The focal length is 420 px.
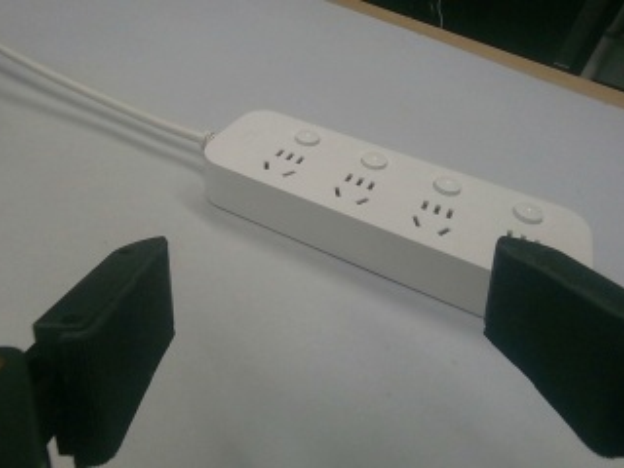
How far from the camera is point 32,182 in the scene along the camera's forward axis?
0.240 meters

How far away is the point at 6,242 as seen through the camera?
0.207 m

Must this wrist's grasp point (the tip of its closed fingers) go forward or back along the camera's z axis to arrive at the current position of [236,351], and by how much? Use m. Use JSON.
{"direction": "forward", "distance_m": 0.069}

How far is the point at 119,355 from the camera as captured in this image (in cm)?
7.1

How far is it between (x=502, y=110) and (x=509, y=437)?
0.917 feet

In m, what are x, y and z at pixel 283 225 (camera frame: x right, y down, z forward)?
(-0.016, -0.005, 0.227)

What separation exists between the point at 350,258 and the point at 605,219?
0.175 metres

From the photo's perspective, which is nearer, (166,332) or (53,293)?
(166,332)

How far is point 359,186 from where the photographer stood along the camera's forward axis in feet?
0.724

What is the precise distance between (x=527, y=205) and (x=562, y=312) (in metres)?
0.157

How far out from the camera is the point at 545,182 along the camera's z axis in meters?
0.298

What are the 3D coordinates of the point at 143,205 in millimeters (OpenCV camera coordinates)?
(-97, -16, 237)

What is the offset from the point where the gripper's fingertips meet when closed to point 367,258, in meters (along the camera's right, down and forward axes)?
(0.027, 0.004, 0.102)

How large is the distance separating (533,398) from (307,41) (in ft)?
1.221

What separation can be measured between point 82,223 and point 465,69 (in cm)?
36.7

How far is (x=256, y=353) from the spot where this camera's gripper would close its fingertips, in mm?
86

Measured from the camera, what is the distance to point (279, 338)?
0.189 metres

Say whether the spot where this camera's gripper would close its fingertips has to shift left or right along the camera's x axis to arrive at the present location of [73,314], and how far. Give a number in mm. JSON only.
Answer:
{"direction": "left", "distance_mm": 39}

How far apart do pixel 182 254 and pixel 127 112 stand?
120mm

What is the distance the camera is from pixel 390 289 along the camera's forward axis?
215mm

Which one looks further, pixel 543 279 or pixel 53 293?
pixel 53 293

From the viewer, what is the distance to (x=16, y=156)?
0.255 m

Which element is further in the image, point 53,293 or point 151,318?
point 53,293

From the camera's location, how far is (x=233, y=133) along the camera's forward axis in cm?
24.4

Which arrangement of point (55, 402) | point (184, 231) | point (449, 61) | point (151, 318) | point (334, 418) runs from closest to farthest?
1. point (55, 402)
2. point (151, 318)
3. point (334, 418)
4. point (184, 231)
5. point (449, 61)

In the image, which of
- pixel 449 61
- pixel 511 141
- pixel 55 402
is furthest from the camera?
pixel 449 61

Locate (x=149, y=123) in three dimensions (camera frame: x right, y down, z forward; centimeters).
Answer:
(-10.6, -7.2, 26.9)
